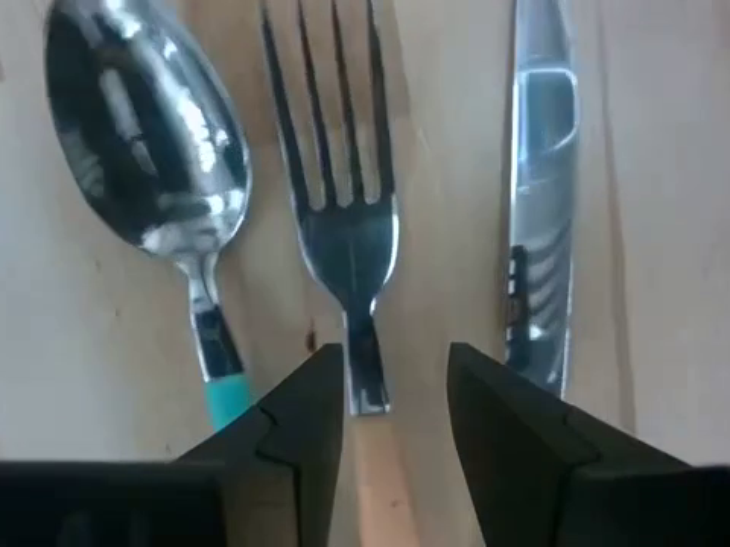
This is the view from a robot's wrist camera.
[request] If I'm looking through this camera, how far away is the spoon seen at (151, 122)?
[reply] 9.7cm
[request] If I'm looking through this camera, how far away is the knife seen at (540, 183)?
[reply] 11.5cm
[request] If I'm looking through this camera, how far away is the fork seen at (350, 256)?
[reply] 11.5cm
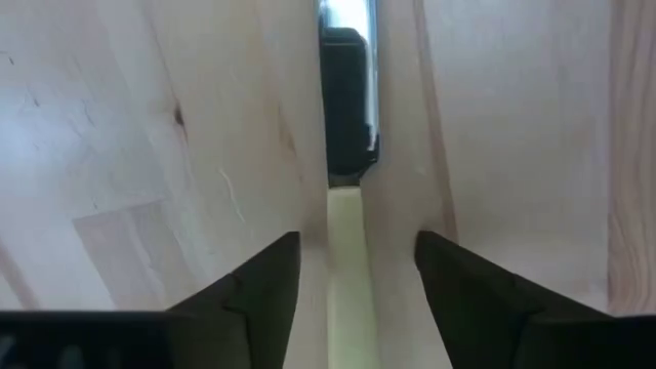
[request] If I'm looking through this camera, how far away is the cream handle seen at (347, 257)?
[reply] 9.4cm
[request] If I'm looking through this camera, how far away is point (214, 222)?
[reply] 9.9cm
[request] If I'm looking through this camera, how far away is point (46, 32)?
[reply] 8.5cm
